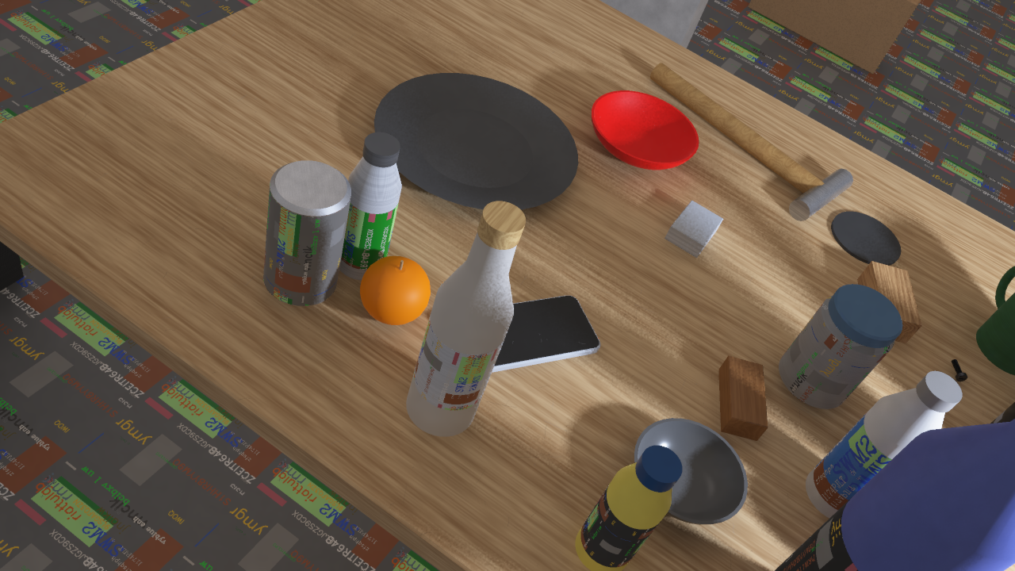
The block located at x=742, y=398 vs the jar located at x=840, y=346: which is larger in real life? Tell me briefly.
The jar is larger.
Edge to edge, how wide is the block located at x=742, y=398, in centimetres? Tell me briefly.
Close to 4.1 cm.
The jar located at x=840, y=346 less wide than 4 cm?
No
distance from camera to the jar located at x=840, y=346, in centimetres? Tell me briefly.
I'd estimate 82.1 cm.
